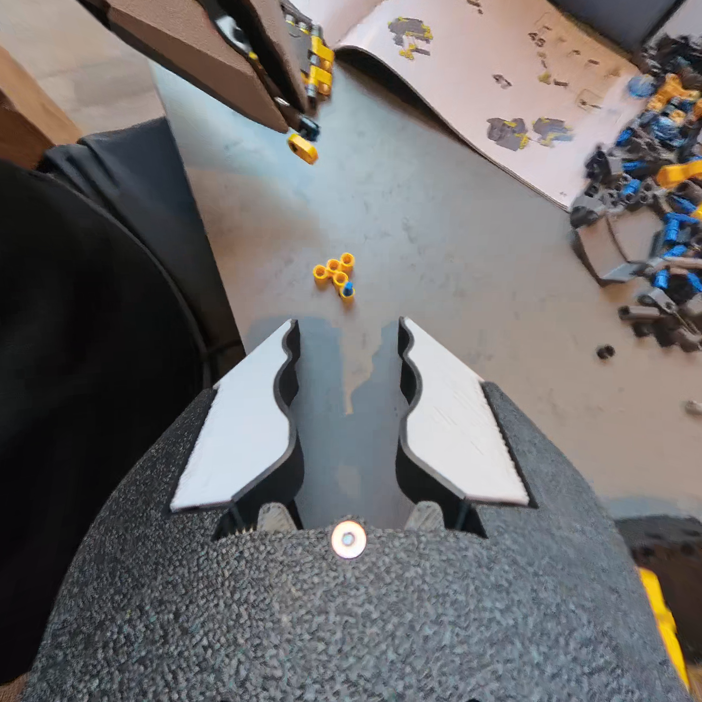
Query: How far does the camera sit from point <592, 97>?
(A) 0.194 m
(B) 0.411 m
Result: A
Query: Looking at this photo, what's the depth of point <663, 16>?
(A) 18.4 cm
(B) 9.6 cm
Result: A
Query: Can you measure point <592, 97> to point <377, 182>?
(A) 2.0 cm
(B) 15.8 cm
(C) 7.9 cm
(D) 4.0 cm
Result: B
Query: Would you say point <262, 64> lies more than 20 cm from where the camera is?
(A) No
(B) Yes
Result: A
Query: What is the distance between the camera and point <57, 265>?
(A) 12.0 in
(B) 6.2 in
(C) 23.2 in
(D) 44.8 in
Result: B
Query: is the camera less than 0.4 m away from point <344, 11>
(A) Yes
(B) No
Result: A
